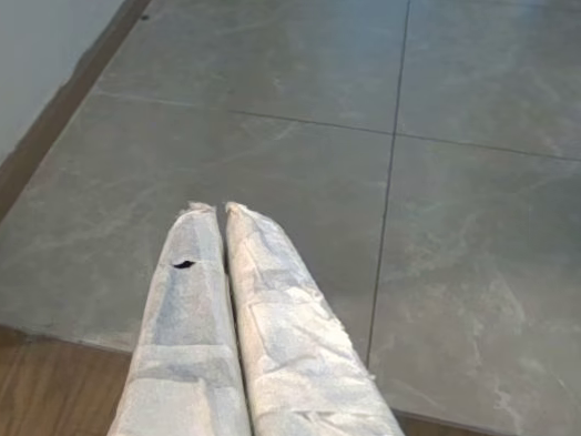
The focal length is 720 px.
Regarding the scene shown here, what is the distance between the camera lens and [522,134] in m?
1.43

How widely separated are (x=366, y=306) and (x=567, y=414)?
0.28 meters

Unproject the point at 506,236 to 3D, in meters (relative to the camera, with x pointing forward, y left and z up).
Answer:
(1.198, -0.327, -0.033)

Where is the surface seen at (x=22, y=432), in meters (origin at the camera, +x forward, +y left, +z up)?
(0.828, 0.327, -0.263)

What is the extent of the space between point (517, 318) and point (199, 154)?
0.58m

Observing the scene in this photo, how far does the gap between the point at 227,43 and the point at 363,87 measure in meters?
0.32

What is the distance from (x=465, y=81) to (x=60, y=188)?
85.1 cm

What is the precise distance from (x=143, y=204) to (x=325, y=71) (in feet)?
1.83

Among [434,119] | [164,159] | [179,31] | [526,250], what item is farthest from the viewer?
[179,31]

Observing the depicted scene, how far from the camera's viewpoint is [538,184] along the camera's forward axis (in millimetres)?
1312

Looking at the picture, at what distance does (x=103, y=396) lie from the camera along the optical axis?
879 millimetres

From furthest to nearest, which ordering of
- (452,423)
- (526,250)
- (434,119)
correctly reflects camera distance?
(434,119) > (526,250) > (452,423)

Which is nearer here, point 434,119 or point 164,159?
point 164,159

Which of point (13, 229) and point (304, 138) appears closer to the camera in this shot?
point (13, 229)

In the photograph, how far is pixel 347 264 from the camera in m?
1.11

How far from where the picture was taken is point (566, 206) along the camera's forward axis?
1.27 meters

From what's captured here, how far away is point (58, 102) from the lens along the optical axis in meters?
1.29

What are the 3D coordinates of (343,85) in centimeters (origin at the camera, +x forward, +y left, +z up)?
(151.1, -9.8, 26.2)

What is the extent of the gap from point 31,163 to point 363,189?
0.57 m

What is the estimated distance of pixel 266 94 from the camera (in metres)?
1.46

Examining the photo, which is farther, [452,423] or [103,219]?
[103,219]

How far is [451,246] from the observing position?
117.1 cm

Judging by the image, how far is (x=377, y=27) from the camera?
1716 mm
